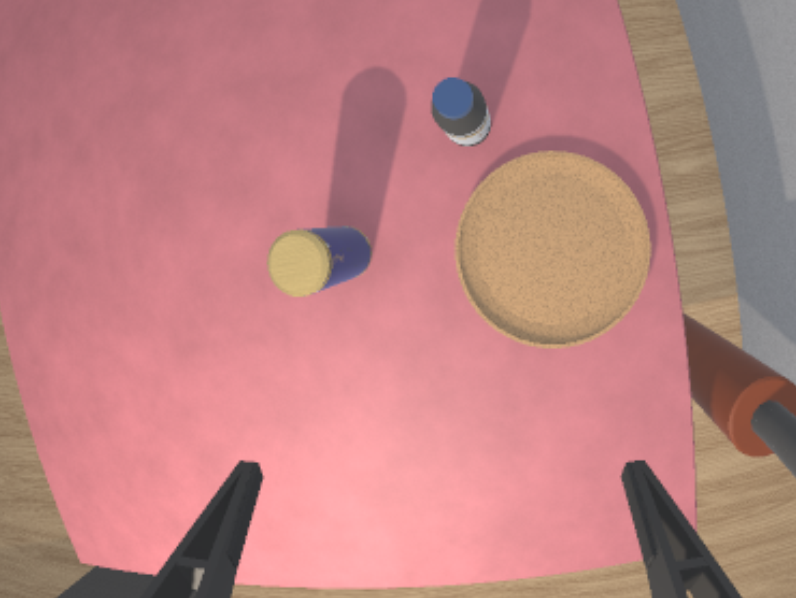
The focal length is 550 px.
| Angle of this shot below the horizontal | 75 deg |
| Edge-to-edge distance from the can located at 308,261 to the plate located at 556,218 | 3.3 inches |
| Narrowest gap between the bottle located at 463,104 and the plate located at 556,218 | 1.2 inches |
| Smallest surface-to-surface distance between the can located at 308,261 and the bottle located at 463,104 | 5.0 inches |
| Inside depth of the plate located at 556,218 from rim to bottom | 0.5 inches |
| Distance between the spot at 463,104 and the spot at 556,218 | 6.6 inches |
